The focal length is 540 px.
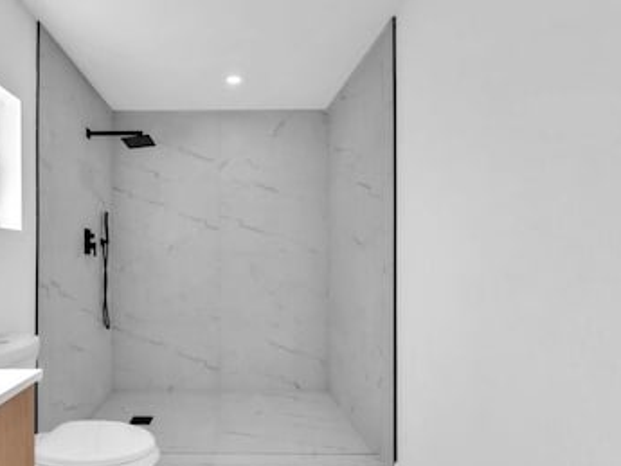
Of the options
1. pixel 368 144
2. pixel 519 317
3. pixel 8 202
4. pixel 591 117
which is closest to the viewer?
pixel 591 117

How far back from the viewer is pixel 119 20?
2557mm

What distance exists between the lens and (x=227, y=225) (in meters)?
4.20

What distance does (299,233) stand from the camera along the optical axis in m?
4.28

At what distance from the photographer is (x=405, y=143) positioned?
260cm

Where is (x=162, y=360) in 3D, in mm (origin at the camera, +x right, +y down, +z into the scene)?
(-1160, 1001, 4047)

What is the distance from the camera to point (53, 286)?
2664 millimetres

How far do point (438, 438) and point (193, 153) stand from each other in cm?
285

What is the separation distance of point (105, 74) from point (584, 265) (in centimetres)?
292

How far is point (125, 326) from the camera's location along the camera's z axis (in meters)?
4.01

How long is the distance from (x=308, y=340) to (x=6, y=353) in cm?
274

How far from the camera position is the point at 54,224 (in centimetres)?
274

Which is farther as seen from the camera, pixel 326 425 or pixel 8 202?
pixel 326 425

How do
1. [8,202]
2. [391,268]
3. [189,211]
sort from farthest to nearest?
1. [189,211]
2. [391,268]
3. [8,202]

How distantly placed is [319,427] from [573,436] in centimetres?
217

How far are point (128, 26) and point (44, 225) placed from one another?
1.07 meters

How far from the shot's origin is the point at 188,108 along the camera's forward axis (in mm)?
4069

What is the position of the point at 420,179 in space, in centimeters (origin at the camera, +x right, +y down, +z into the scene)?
(44, -22, 241)

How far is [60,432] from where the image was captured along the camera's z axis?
187cm

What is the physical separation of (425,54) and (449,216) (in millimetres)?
708

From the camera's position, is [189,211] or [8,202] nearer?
[8,202]

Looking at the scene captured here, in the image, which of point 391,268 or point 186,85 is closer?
point 391,268

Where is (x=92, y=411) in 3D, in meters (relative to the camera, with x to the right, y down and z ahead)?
(-1.44, 1.18, 3.32)
